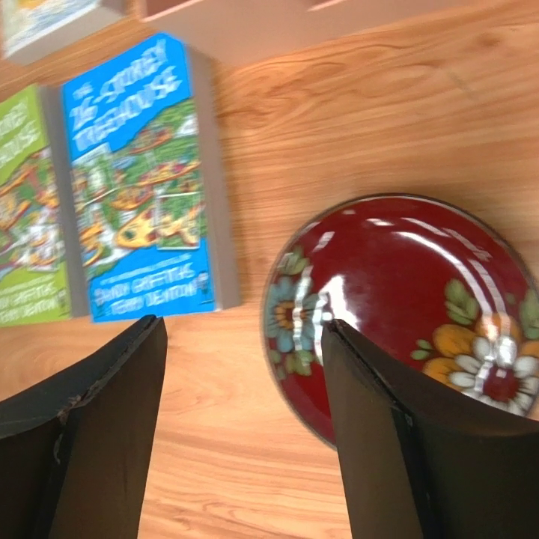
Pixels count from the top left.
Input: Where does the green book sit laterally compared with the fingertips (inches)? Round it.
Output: Left by 8 inches.
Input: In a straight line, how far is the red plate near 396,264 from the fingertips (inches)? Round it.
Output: ~6 inches.
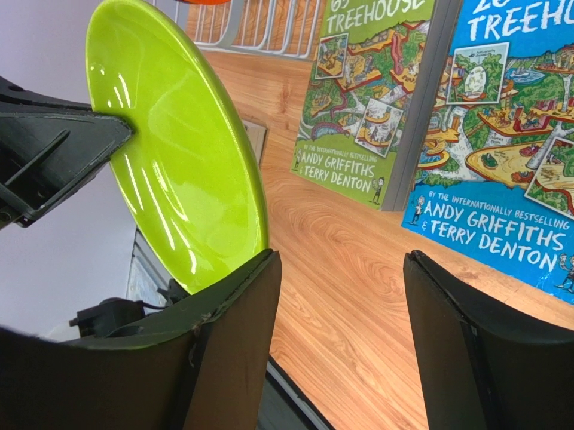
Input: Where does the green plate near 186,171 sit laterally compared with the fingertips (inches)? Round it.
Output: Left by 3 inches.
